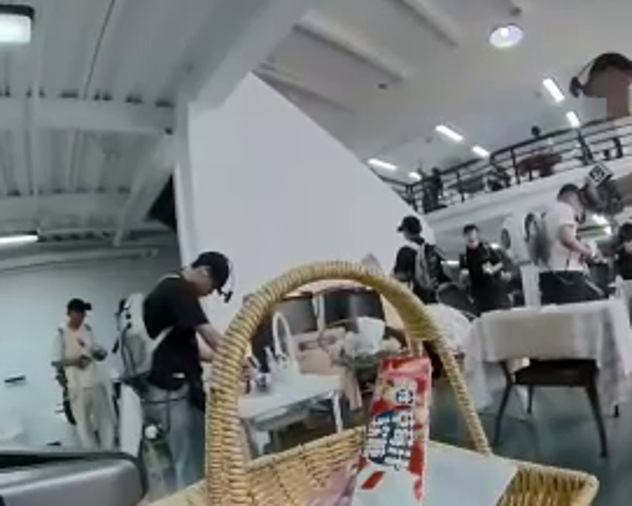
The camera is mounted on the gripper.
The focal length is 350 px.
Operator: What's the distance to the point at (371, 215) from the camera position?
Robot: ~4.2 m
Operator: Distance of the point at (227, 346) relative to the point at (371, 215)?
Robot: ~4.1 m
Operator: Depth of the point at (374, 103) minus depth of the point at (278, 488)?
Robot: ~7.3 m
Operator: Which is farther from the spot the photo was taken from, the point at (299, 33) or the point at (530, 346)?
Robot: The point at (299, 33)
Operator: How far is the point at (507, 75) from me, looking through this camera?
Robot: ~5.6 m
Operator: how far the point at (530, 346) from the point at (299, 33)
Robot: ~5.8 m
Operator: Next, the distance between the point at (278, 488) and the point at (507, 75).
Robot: ~7.1 m
